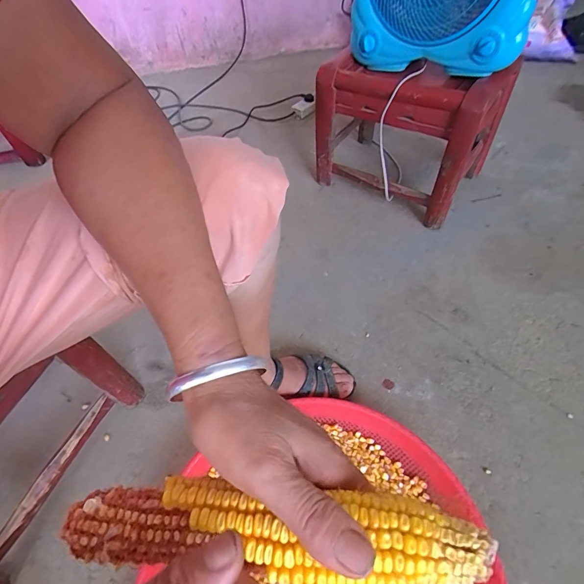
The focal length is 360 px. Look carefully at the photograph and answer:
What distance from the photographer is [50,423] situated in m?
0.686

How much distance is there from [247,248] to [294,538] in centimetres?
23.0

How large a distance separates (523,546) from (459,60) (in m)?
0.887

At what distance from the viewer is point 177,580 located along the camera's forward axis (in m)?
0.142

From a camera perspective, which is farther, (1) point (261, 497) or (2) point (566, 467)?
(2) point (566, 467)

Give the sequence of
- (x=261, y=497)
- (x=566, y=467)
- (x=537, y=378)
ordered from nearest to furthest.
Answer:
(x=261, y=497)
(x=566, y=467)
(x=537, y=378)

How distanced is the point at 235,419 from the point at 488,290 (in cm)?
78.4

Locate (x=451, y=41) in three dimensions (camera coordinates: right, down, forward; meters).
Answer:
(0.361, -0.564, 0.805)

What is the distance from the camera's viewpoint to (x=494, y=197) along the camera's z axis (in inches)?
39.62

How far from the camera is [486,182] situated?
42.24 inches

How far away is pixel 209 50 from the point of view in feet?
4.730

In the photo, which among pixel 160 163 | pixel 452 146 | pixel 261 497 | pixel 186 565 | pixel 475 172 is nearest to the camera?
pixel 186 565

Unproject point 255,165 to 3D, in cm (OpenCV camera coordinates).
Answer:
(-3.2, -11.1, 31.3)

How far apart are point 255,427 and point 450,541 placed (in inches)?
4.21

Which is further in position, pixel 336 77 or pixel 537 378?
pixel 336 77

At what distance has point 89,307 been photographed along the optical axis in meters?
0.328

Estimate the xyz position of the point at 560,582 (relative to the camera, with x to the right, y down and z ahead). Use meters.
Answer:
(0.365, 0.395, 0.485)

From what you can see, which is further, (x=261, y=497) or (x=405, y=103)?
(x=405, y=103)

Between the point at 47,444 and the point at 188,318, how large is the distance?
0.665 metres

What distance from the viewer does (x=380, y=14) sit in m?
0.718

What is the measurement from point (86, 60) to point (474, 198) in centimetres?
102.6

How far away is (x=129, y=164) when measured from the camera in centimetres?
23.0

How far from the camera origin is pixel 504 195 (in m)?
1.003
